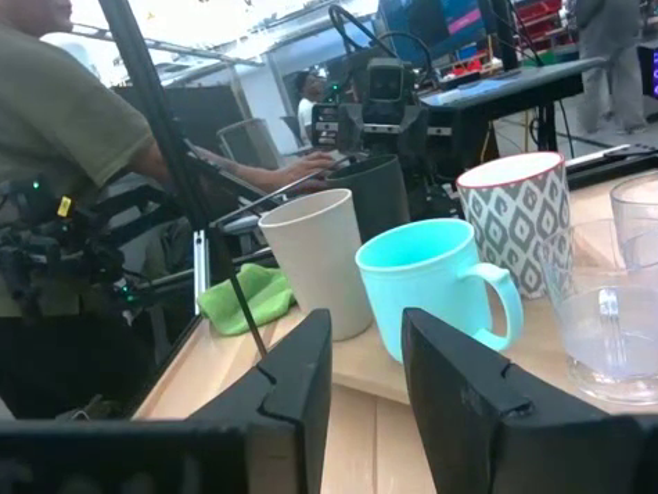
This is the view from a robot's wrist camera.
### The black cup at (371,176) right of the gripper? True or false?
True.

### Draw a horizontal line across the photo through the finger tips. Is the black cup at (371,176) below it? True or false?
False.

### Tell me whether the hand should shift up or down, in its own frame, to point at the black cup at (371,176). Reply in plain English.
In the gripper frame, the vertical direction toward the black cup at (371,176) is down.

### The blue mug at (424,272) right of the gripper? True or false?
True.

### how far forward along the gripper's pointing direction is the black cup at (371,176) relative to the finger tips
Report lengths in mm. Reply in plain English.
To be level with the black cup at (371,176), the gripper must still advance 321 mm.

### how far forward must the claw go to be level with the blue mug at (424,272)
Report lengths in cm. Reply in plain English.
The along-axis distance from the fingertips to the blue mug at (424,272) works out to 16.6 cm.

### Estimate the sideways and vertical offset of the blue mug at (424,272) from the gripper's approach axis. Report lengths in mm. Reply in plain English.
To center the blue mug at (424,272) on the tool axis, the gripper moves 53 mm to the right and 60 mm down.

